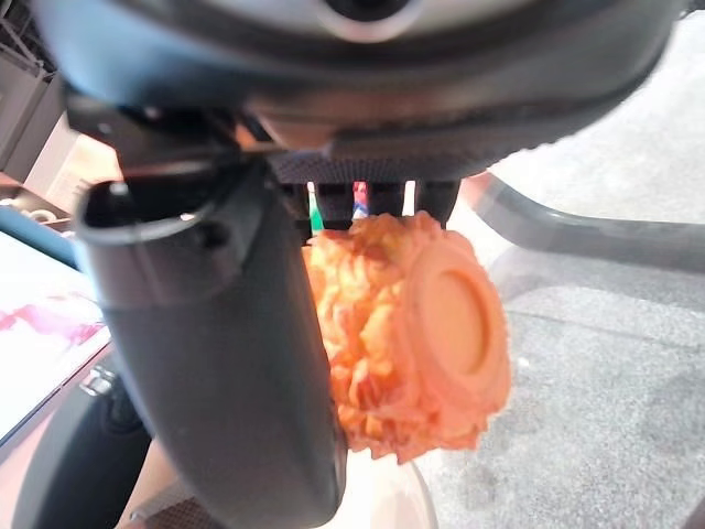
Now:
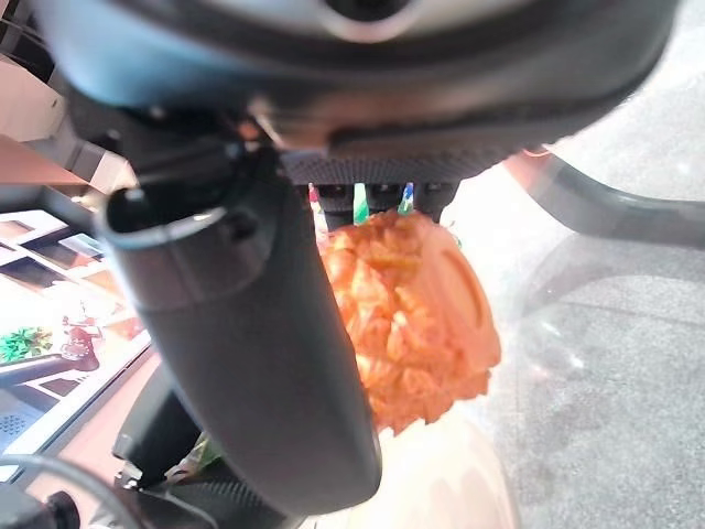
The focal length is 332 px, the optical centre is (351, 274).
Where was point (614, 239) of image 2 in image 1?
[547, 252]
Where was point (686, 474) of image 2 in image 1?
[611, 474]
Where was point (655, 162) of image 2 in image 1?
[583, 181]
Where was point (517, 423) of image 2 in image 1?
hidden
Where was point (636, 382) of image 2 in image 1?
[567, 387]
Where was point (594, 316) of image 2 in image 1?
[530, 324]
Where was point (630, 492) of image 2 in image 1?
[563, 493]
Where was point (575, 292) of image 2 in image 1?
[514, 302]
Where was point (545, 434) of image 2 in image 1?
[488, 439]
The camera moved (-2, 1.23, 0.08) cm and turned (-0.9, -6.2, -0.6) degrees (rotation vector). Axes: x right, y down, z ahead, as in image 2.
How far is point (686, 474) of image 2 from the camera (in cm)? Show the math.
In image 1: (611, 474)
Lens distortion: too large to triangulate
Depth ≈ 31.7 cm
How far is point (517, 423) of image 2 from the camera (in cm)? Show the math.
In image 1: hidden, so can't triangulate
Depth ≈ 48.4 cm
